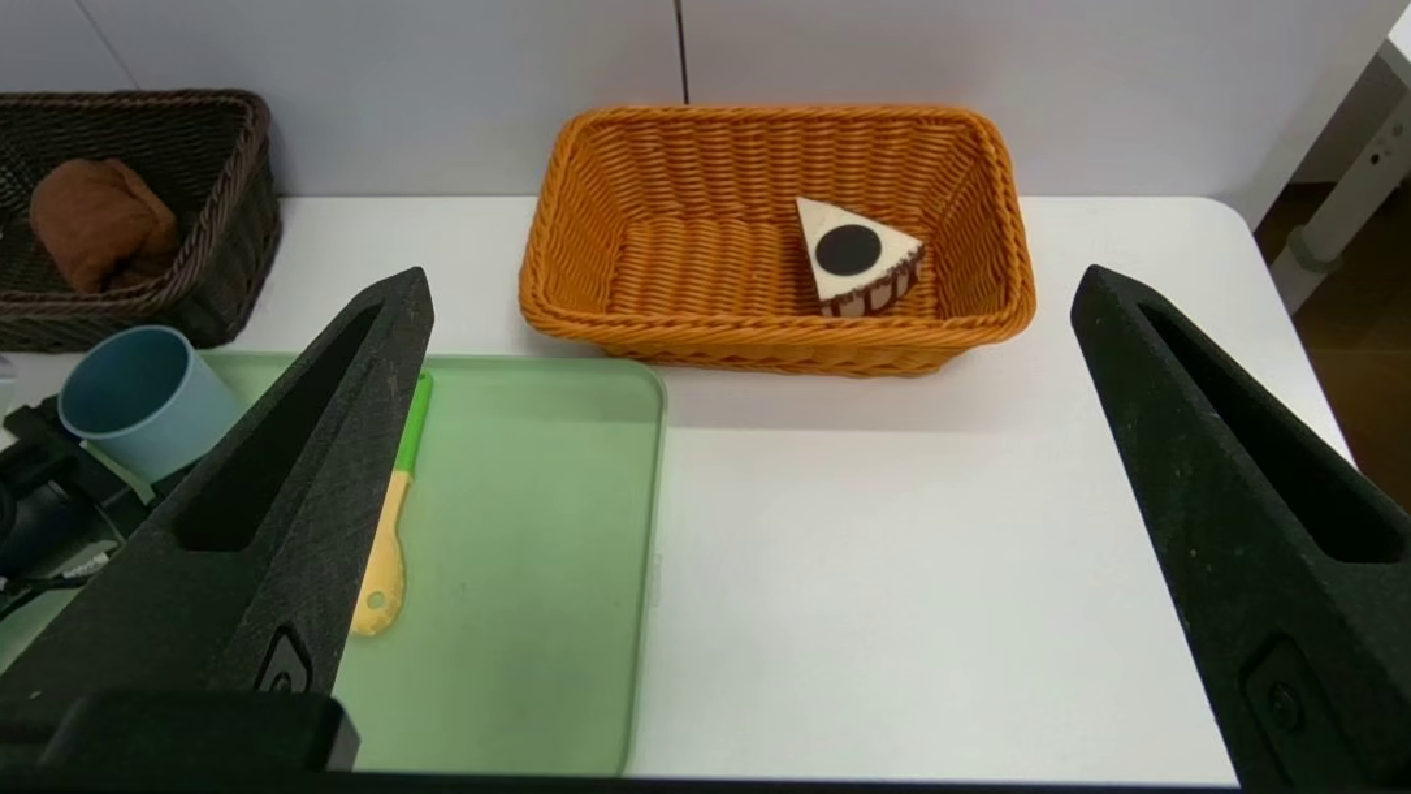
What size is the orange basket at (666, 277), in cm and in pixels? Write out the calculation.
True size ≈ 29.6 cm
Edge pixels: (529, 240), (1024, 240)
Size in pixels = 1024 - 529 = 495 px
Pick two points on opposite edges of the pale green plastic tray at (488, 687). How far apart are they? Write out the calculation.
True size ≈ 14.1 cm
Edge pixels: (406, 556), (644, 581)
Size in pixels = √((644 - 406)² + (581 - 556)²) = 239 px
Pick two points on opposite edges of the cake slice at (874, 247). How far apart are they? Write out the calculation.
True size ≈ 6.7 cm
Edge pixels: (810, 260), (917, 239)
Size in pixels = √((917 - 810)² + (260 - 239)²) = 109 px
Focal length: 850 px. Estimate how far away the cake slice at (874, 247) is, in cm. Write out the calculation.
Depth = focal length · true size / size in pixels = 850 · 6.7 / 109 = 52.2 cm
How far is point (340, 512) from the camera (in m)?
0.088
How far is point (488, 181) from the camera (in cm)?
67.0
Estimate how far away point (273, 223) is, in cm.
65.3
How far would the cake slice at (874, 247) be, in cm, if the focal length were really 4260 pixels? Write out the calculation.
Depth = focal length · true size / size in pixels = 4260 · 6.7 / 109 = 261.9 cm
